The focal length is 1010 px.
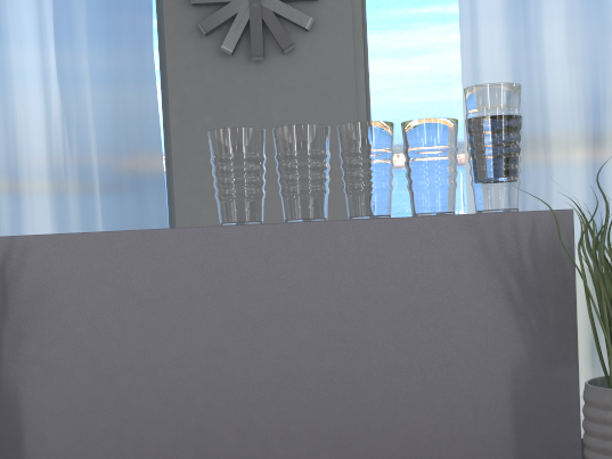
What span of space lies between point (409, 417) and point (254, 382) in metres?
0.19

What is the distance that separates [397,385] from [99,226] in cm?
318

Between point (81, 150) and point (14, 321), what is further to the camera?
point (81, 150)

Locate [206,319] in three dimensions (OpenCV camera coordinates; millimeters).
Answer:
(-120, 110, 1230)

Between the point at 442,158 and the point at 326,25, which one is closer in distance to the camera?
the point at 442,158

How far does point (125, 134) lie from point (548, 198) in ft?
5.75

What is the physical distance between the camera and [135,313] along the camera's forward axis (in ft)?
4.04

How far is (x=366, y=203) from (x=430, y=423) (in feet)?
0.92

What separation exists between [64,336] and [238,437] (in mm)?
245

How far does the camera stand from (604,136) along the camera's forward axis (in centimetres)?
418

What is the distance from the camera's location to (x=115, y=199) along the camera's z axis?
13.7ft

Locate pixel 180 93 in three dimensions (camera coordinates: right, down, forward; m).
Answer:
(-0.50, -0.54, 4.12)

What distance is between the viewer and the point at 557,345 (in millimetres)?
1220

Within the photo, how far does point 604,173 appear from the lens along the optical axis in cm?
418

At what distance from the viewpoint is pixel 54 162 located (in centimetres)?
417

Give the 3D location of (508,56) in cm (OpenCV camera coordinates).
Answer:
(82, -70, 414)

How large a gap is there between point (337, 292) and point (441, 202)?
0.56ft

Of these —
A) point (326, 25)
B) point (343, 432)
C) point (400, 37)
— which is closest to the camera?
point (343, 432)

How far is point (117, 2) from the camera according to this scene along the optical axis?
13.7 ft

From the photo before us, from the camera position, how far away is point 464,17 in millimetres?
4207

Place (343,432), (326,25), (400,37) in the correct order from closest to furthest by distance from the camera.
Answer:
1. (343,432)
2. (326,25)
3. (400,37)

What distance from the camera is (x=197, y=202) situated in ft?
13.5

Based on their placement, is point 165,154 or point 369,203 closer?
point 369,203
